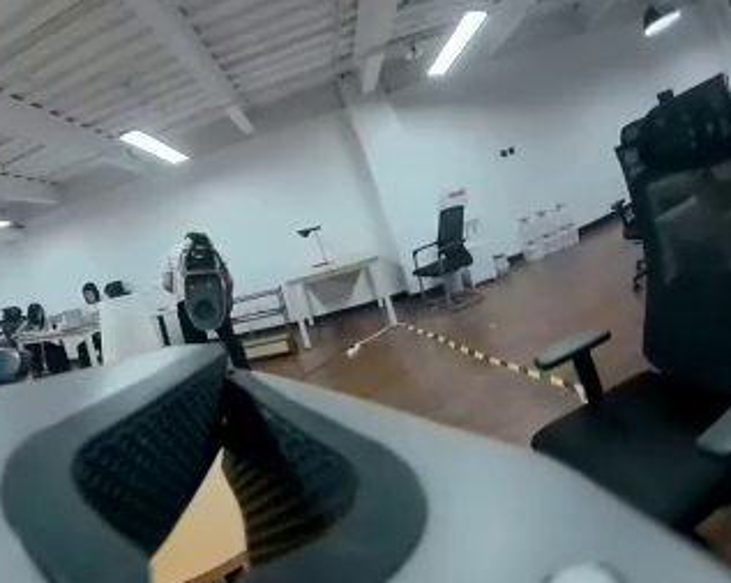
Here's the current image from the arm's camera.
Q1. Estimate the camera's range to point 522,40.
A1. 4.34 m or so.

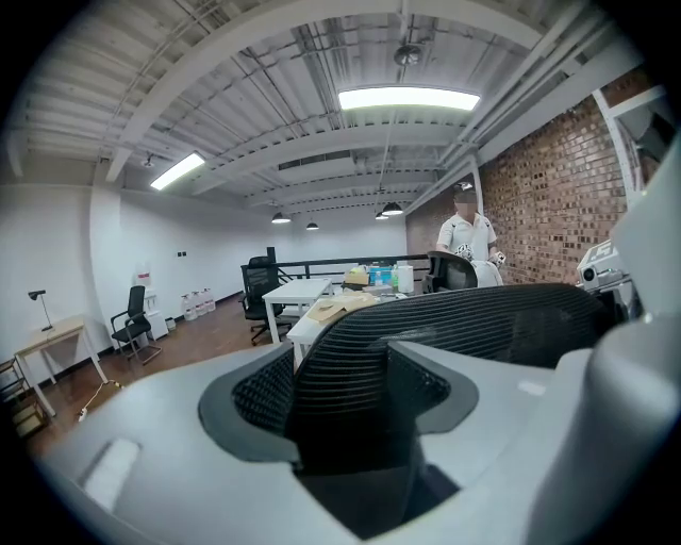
Q2. Estimate the camera's range to point 448,377.
A2. 0.05 m or so.

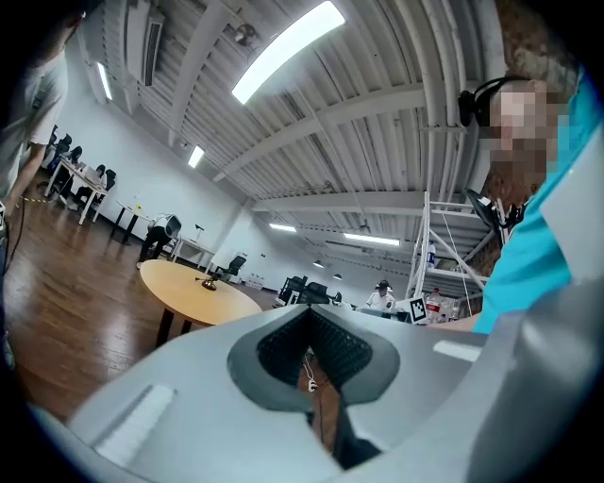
Q3. Estimate the camera's range to point 407,339.
A3. 0.06 m or so.

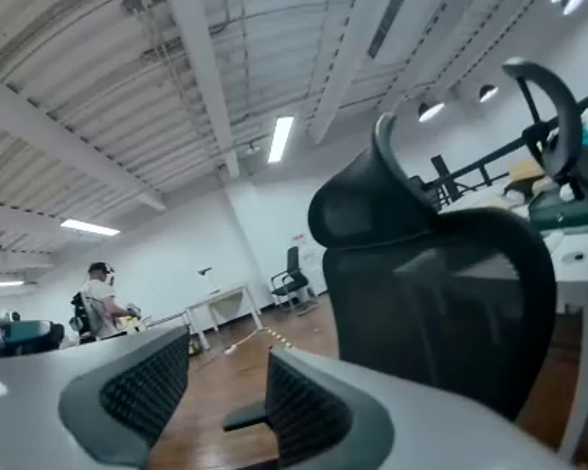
Q4. Estimate the camera's range to point 248,235.
A4. 3.97 m or so.

